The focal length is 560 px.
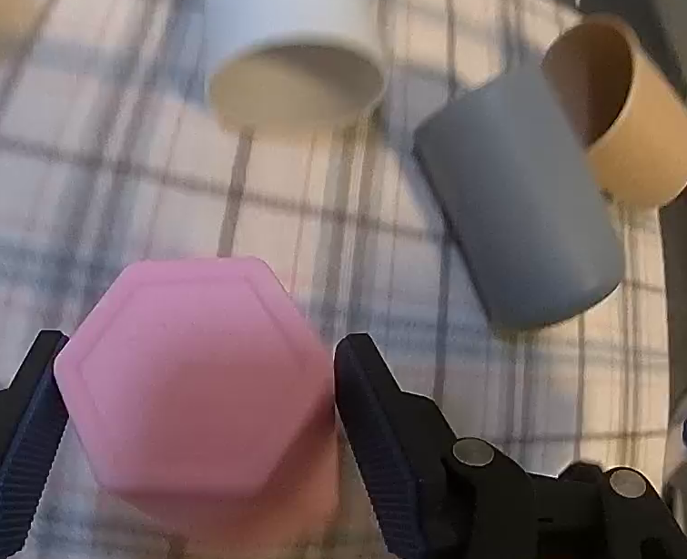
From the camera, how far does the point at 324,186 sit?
24.3cm

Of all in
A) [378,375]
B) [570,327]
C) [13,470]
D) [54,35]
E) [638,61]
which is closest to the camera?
[13,470]

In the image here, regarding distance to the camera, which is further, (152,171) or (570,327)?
(570,327)

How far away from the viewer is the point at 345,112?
23.3 centimetres

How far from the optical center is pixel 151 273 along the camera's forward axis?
4.09 inches

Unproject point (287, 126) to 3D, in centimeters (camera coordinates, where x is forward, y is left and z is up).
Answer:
(23.6, 2.4, 6.6)

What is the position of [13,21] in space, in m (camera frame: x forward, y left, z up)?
(0.192, 0.139, 0.111)

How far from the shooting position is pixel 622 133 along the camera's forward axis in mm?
253

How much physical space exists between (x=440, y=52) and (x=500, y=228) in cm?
12.6

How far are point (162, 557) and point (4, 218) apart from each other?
14.0 cm

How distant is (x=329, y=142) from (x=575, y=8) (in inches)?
28.73

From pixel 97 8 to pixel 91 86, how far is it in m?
0.043

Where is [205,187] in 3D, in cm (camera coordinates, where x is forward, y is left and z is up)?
(21.8, 5.5, 3.7)

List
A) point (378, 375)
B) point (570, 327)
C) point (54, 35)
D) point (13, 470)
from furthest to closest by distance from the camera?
1. point (570, 327)
2. point (54, 35)
3. point (378, 375)
4. point (13, 470)

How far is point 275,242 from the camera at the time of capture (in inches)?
8.94

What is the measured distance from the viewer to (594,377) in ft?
0.977

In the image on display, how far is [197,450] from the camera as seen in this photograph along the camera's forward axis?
3.80 inches

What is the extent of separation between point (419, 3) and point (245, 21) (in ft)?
0.534

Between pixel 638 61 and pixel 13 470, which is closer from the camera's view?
pixel 13 470

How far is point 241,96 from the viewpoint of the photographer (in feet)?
0.726

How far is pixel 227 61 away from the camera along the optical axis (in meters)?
0.181

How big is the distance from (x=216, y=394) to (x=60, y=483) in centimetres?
11.5

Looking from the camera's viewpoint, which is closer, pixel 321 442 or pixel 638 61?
pixel 321 442
